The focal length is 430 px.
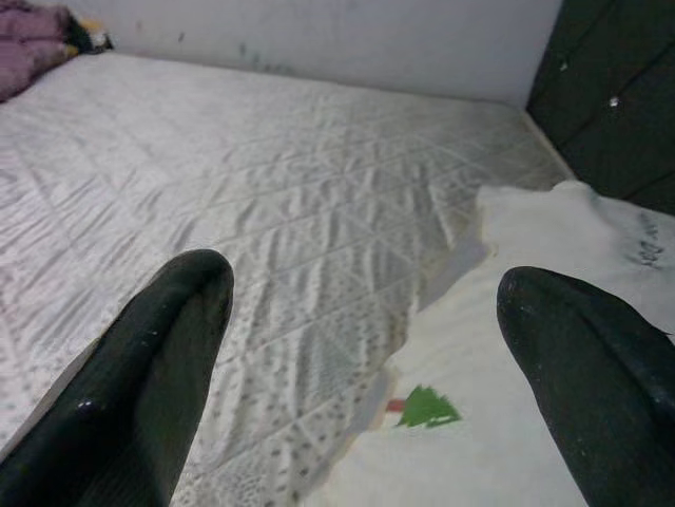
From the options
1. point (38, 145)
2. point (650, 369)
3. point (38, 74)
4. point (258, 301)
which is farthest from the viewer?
point (38, 74)

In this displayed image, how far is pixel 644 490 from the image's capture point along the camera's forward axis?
60mm

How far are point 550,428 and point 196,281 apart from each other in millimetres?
75

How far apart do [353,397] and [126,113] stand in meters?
0.837

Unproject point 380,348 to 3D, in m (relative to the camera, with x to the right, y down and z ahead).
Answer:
(0.046, 0.115, 0.519)

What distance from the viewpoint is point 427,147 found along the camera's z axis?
38.71 inches

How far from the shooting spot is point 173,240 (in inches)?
24.81

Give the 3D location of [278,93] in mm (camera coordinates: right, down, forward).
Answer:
(-169, -426, 1149)

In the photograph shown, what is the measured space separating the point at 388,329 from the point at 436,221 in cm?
27.6

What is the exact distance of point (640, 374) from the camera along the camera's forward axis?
61 mm

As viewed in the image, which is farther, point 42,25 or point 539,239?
point 42,25

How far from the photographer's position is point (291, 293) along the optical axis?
573 mm

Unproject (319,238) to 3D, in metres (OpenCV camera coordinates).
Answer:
(-0.036, -0.023, 0.673)

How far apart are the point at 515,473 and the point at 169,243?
0.527 metres

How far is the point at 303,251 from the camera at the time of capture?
2.107ft

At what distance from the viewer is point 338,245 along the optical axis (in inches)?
26.13

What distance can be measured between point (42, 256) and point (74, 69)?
0.806 m

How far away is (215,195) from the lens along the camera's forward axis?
73.3cm

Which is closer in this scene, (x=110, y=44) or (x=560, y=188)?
(x=560, y=188)

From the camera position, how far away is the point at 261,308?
1.786 ft

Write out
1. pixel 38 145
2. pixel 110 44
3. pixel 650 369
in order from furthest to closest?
pixel 110 44 → pixel 38 145 → pixel 650 369

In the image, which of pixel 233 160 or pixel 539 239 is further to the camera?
pixel 233 160

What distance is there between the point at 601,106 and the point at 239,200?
74.0 cm
